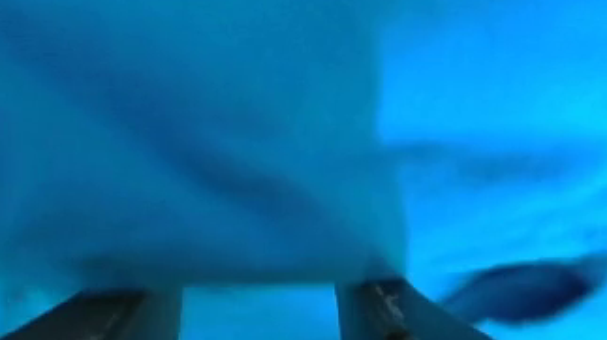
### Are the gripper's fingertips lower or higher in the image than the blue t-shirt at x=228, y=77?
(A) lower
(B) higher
A

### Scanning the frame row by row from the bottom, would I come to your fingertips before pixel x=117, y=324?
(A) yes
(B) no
B

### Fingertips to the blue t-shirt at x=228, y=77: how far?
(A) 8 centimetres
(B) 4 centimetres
B

